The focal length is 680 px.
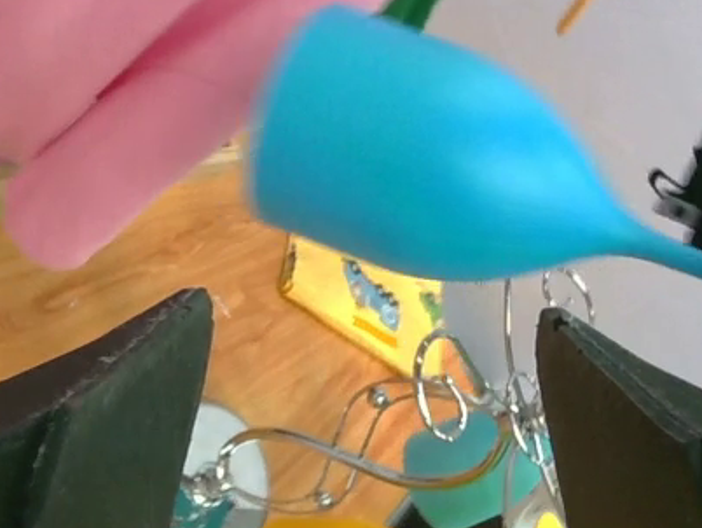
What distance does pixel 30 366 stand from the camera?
520 millimetres

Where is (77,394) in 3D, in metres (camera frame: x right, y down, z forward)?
(-0.035, 0.017, 0.090)

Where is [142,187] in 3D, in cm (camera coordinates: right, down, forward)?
(-10.6, -3.9, 35.0)

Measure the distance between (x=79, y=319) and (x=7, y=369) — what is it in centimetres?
7.1

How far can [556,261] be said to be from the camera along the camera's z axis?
0.209 meters

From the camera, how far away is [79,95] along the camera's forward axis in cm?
35.6

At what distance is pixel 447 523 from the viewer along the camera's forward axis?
0.497 metres

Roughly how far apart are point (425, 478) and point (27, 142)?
13.49 inches

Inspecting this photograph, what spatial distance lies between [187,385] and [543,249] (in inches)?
4.48

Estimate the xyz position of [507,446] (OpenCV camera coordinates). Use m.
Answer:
(0.095, 0.110, 0.418)

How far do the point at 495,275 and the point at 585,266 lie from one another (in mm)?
760

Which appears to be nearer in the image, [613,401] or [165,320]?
[613,401]

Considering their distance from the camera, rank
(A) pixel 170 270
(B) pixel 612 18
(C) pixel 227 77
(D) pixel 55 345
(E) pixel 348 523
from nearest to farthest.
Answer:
(C) pixel 227 77 < (E) pixel 348 523 < (D) pixel 55 345 < (A) pixel 170 270 < (B) pixel 612 18

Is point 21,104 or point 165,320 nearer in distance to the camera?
point 165,320

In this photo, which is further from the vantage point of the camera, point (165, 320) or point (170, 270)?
point (170, 270)

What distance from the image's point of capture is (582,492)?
0.381ft

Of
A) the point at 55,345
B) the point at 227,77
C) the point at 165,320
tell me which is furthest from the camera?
the point at 55,345

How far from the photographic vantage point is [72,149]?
0.373 metres

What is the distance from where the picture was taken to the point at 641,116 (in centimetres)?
82.5

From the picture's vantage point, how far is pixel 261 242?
2.483 feet

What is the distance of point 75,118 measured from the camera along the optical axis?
375mm

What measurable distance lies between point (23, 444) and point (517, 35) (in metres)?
0.901

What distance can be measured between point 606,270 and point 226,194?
1.691 feet
